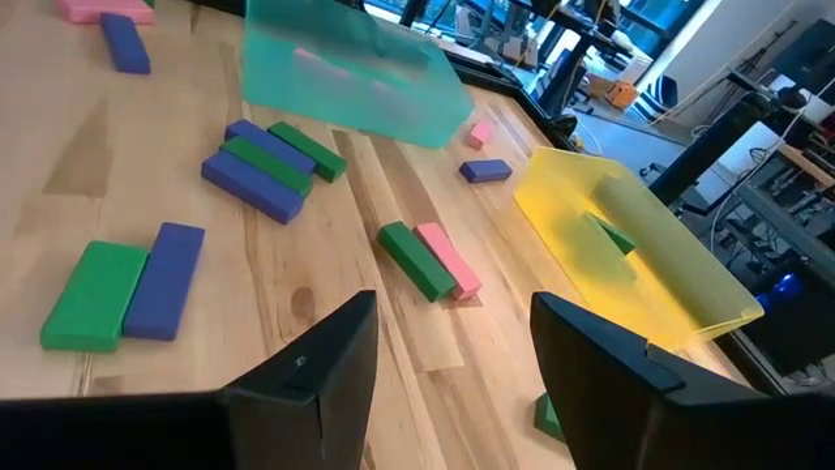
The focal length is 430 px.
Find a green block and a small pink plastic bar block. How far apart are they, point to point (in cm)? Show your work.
Green block: pixel (82, 327), depth ≈ 20.3 cm
Small pink plastic bar block: pixel (431, 234), depth ≈ 37.5 cm
Difference in the image plane ≈ 17.7 cm
Depth difference = 37.5 − 20.3 = 17.2 cm
Total distance = √(difference in the image plane² + depth difference²) = √(17.7² + 17.2²) = 24.7 cm
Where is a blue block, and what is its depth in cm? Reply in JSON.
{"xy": [161, 294], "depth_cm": 23.1}
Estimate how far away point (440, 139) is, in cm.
51.7
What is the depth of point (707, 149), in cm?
205.5
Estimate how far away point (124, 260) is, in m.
0.234
